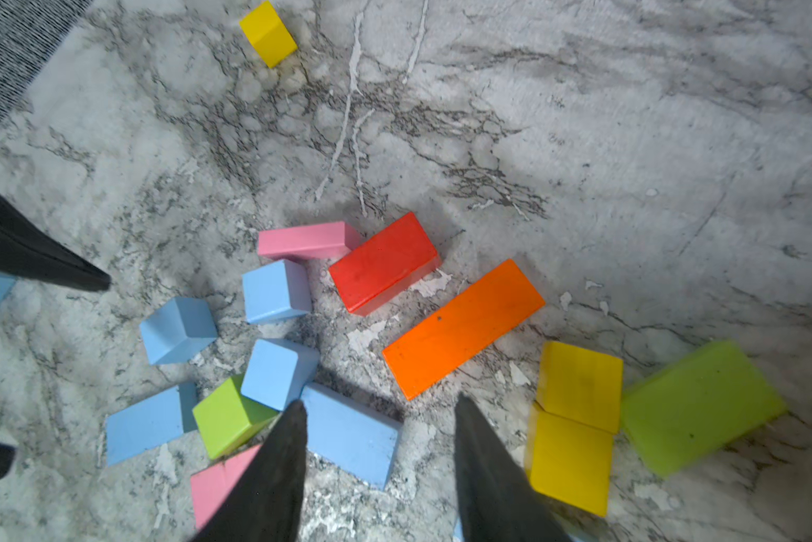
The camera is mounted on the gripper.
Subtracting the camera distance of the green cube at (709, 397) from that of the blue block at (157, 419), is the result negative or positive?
Positive
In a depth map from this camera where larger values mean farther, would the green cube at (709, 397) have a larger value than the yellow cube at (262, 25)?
No
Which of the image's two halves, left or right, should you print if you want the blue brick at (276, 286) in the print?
Left
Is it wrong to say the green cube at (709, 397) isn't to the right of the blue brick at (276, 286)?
Yes
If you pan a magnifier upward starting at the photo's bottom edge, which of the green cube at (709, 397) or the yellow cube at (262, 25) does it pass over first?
The green cube
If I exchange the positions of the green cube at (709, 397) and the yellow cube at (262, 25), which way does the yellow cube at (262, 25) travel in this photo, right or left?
Right
